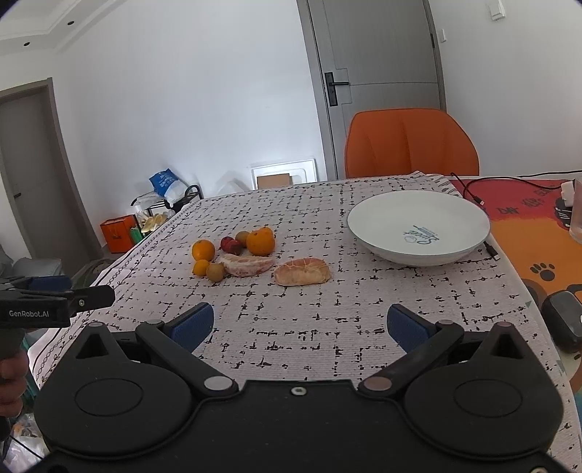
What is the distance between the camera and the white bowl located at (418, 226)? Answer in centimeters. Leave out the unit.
36.7

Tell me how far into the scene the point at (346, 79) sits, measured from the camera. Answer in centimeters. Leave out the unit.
143.3

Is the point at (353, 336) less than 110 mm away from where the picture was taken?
no

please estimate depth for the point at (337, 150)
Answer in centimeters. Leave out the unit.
166.8

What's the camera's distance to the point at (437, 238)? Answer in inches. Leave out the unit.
12.9

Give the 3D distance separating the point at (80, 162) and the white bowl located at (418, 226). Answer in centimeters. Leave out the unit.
286.7

